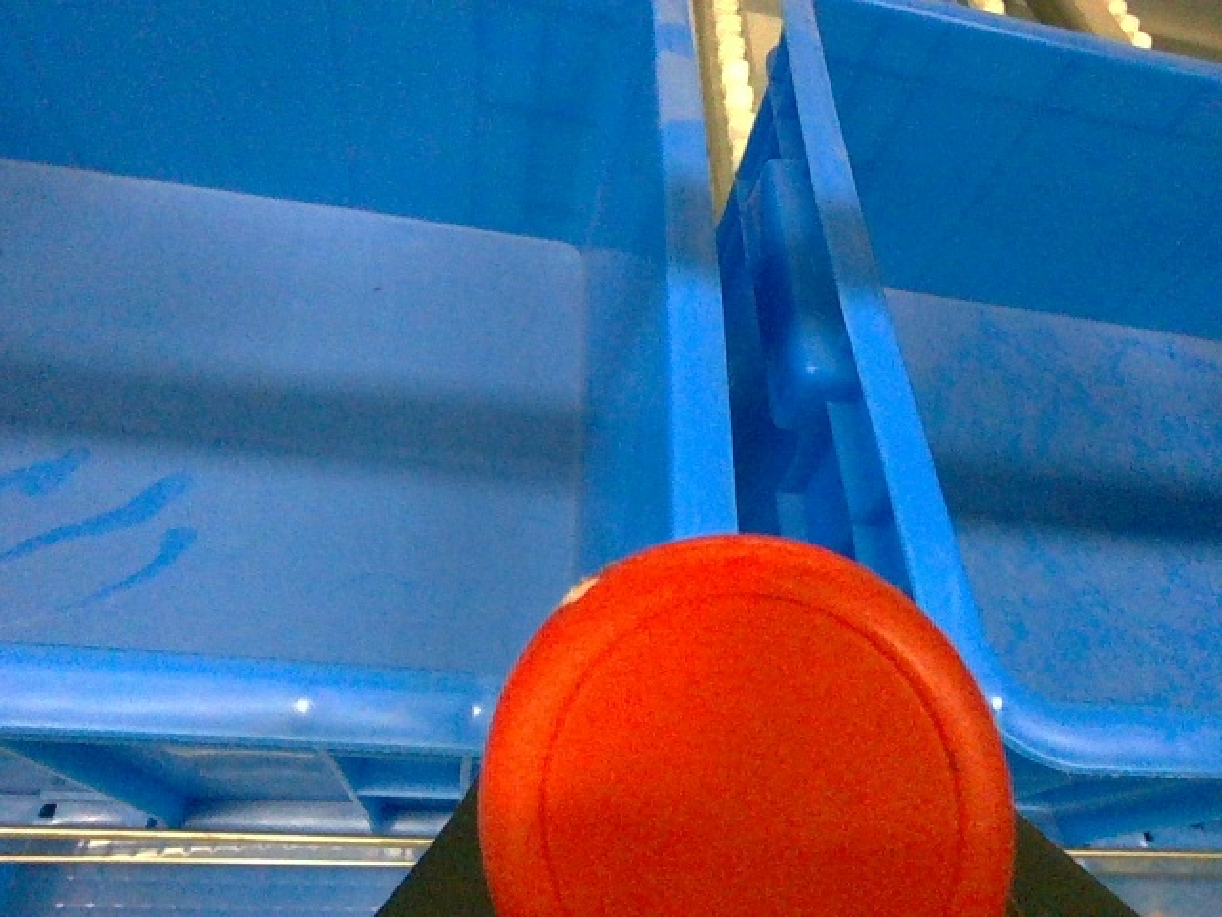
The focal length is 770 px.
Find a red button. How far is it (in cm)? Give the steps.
Position in the image: (739, 730)
Edges: (493, 726), (993, 726)
Span in the image = 993 − 493 = 500 px
Actual span ≈ 4.2 cm
Depth = focal length × actual span ÷ span in the image = 770 × 4.2 ÷ 500 = 6.5 cm
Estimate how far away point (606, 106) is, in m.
0.35
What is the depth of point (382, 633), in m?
0.31
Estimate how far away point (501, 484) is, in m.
0.35
